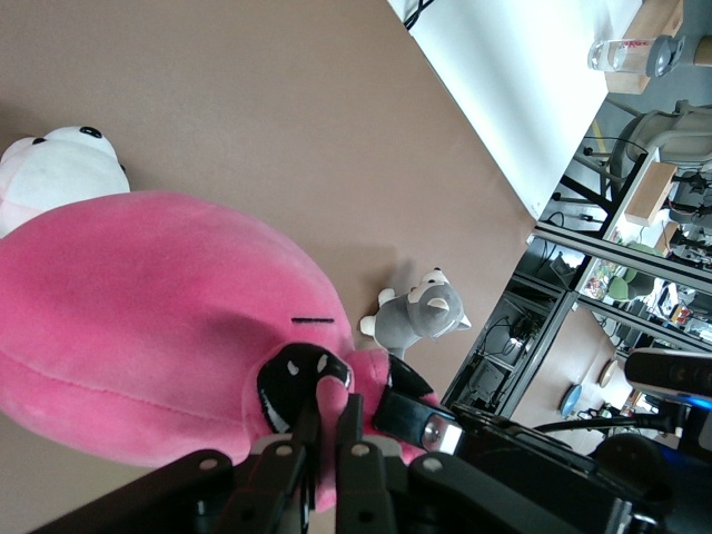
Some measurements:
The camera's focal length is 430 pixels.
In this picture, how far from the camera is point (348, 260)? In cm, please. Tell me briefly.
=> Close to 80.4 centimeters.
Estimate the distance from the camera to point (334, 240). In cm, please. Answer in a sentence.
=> It's about 76.3 centimeters away.
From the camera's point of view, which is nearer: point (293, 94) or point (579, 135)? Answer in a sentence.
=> Pretty sure it's point (293, 94).
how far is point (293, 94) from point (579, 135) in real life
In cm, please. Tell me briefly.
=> Looks like 99.1 centimeters.
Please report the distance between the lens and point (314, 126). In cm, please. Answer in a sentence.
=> That's 65.2 centimeters.
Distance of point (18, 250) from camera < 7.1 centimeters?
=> no
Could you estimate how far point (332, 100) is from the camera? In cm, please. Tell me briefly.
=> 65.7 centimeters or so.
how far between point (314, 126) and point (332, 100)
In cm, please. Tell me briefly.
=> Looks like 4.9 centimeters.
